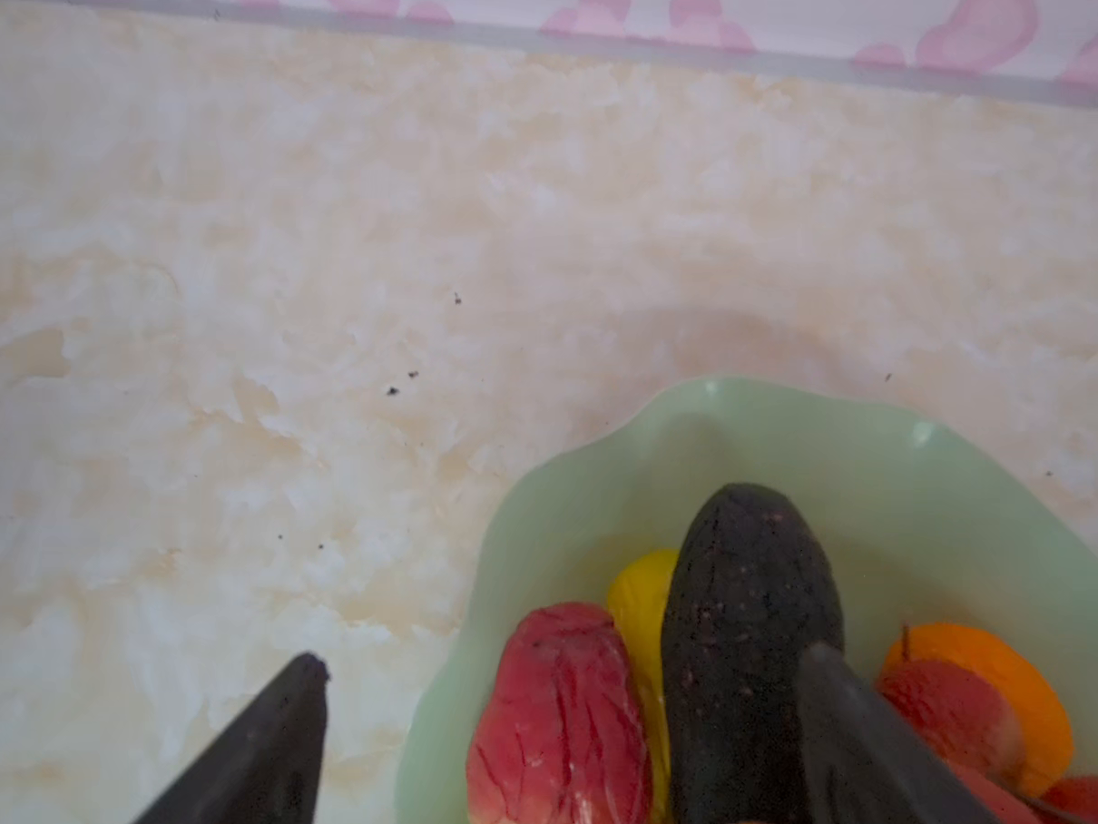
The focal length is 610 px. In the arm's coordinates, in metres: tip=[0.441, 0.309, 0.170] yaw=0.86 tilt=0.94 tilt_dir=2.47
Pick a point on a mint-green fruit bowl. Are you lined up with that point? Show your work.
Mint-green fruit bowl: at (942, 543)
Where the gripper would land, going straight down: (568, 679)
Error right in the image ≈ 0.125 m
Error up in the image ≈ 0.036 m
Image right, in the arm's axes = (cos(yaw), sin(yaw)) = (cos(0.86), sin(0.86)) = (0.652, 0.758)
Image up, in the arm's axes = (-sin(yaw), cos(yaw)) = (-0.758, 0.652)
Move = error right · image right + error up · image up = 0.125 · (0.652, 0.758) + 0.036 · (-0.758, 0.652) = (0.054, 0.118) m
New position = tip + move = (0.441, 0.309) + (0.054, 0.118) = (0.495, 0.427) m
Length of the move = √(0.054² + 0.118²) = 0.130 m
Lined up (within 0.02 m)? 0.130 ≥ 0.02, so no
